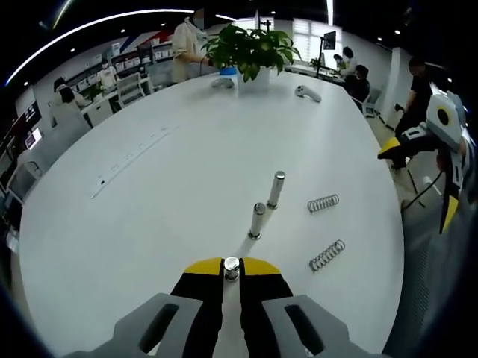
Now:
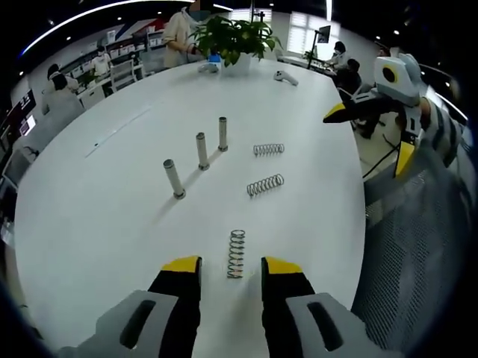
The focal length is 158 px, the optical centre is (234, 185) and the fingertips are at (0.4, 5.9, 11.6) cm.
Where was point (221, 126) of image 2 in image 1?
[277, 182]
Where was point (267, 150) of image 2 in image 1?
[323, 205]
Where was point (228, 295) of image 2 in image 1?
out of view
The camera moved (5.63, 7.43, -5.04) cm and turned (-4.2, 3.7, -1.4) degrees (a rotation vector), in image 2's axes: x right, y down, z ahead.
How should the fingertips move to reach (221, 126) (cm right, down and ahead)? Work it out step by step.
Same point in image 1: (277, 182)
Lens distortion: small
With the camera's turn undone = (277, 182) rotated by (4.2, -3.7, 1.4) degrees = (267, 171)
Parallax in x = 267 - 221 = 46 px
Pixels from centre = 267 - 234 = 33 px
Depth = (focal length · move right - pixels from centre · move ahead) / parallax = (158 · 5.63 - 33 · (-5.04)) / 46 = (889.54 - (-166.32)) / 46 = 1055.86 / 46 = 23.0 cm
Right of the camera ≈ -2.0 cm
Down from the camera ≈ -9.0 cm
Offset = (right, down, depth) - fingertips = (-2.0, -9.0, 23.0) - (0.4, 5.9, 11.6) = (-2.4, -14.9, 11.4) cm
Between the fingers? no
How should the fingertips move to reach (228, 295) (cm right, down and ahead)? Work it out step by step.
Same point in image 1: out of view, so can't triangulate
Depth by eye ≈ 13.0 cm
Right of the camera ≈ -0.6 cm
Down from the camera ≈ 11.1 cm
Offset = (right, down, depth) - fingertips = (-0.6, 11.1, 13.0) - (0.4, 5.9, 11.6) = (-1.0, 5.2, 1.4) cm
Between the fingers? no
